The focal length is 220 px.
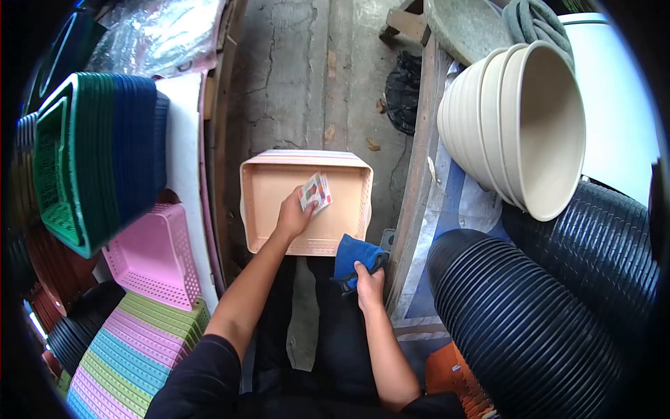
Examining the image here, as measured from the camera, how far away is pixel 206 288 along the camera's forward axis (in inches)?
18.66

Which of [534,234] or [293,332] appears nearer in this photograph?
[534,234]

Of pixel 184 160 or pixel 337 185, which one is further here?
pixel 337 185

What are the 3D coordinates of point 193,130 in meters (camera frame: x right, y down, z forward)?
(-0.287, -0.164, 0.340)

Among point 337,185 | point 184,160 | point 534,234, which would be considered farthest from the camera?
point 337,185

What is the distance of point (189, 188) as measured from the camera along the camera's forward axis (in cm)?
38.2

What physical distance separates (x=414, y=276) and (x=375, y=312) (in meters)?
0.147

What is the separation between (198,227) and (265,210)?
0.244 meters

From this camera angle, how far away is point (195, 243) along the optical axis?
0.428m

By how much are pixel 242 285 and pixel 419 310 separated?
47.4 cm

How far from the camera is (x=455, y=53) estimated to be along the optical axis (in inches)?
10.52

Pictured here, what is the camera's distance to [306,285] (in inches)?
42.91

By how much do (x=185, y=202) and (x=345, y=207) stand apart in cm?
44.6

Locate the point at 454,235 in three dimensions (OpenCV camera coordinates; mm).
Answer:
(256, 51, 417)

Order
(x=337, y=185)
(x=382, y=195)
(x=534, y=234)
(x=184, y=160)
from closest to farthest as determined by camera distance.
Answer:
(x=534, y=234), (x=184, y=160), (x=337, y=185), (x=382, y=195)

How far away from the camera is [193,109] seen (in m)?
0.323

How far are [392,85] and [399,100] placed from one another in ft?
0.218

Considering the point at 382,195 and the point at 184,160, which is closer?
the point at 184,160

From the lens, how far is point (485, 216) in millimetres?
448

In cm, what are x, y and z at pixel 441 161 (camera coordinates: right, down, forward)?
(21.6, -10.3, 39.7)

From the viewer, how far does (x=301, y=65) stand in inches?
27.31

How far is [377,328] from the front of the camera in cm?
39.3

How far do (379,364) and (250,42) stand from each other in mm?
1110
